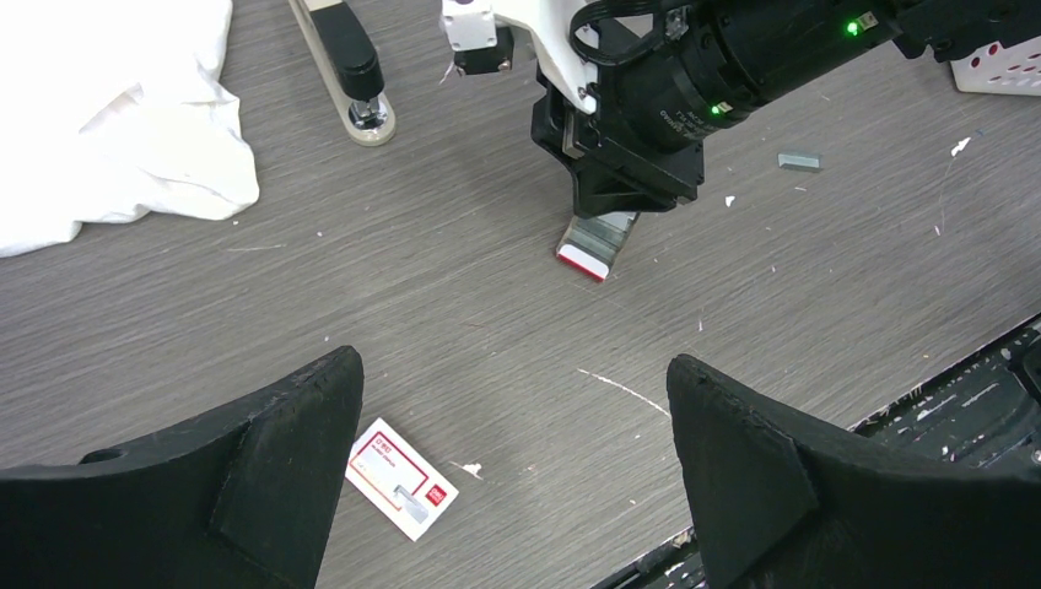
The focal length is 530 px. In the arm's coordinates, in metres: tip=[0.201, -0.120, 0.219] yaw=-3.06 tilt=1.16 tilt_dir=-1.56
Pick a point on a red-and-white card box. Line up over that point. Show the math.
Red-and-white card box: at (392, 475)
Spot straight below the gripper: (472, 412)
Offset right in the picture: about -0.048 m
Offset up in the picture: about -0.039 m
Picture right, in the arm's axes = (cos(yaw), sin(yaw)) = (cos(-3.06), sin(-3.06)) = (-0.997, -0.082)
Picture up, in the arm's axes = (-sin(yaw), cos(yaw)) = (0.082, -0.997)
Move = offset right * picture right + offset up * picture up = -0.048 * (-0.997, -0.082) + (-0.039) * (0.082, -0.997) = (0.045, 0.043) m
Target = tip + move = (0.201, -0.120) + (0.045, 0.043) = (0.246, -0.077) m
Distance to move = sqrt(0.045^2 + 0.043^2) = 0.062 m
Already lined up (within 0.02 m)? 0.062 >= 0.02, so no
